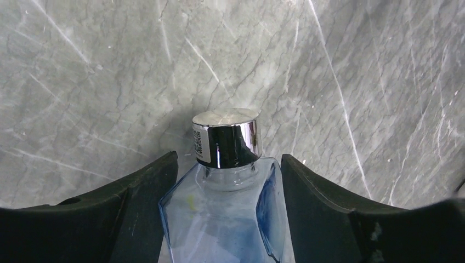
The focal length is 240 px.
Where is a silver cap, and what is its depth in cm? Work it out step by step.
Position in the image: (226, 131)
Endpoints: (195, 141), (260, 135)
Apparent size = √((260 − 195)² + (141 − 135)²) = 65 px
True size ≈ 3.4 cm
Distance = focal length × true size / apparent size = 240 × 3.4 / 65 = 12.6 cm
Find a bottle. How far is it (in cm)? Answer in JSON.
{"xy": [221, 206], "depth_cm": 12.1}
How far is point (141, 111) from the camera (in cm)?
13.8
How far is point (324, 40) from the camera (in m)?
0.16
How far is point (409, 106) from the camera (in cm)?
21.9
